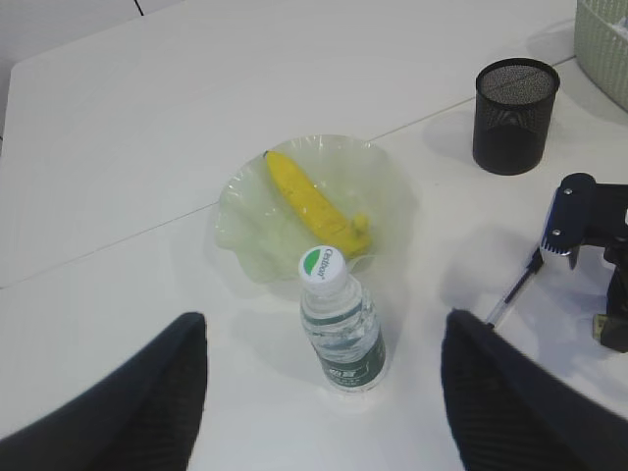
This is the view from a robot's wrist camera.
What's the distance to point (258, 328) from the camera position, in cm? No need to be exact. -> About 51 cm
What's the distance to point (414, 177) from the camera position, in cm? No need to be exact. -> About 60 cm
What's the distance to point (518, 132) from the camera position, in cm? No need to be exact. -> About 52 cm
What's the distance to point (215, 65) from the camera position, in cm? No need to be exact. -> About 85 cm
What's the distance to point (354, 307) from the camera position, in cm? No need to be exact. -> About 35 cm
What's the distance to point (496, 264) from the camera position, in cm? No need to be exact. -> About 50 cm
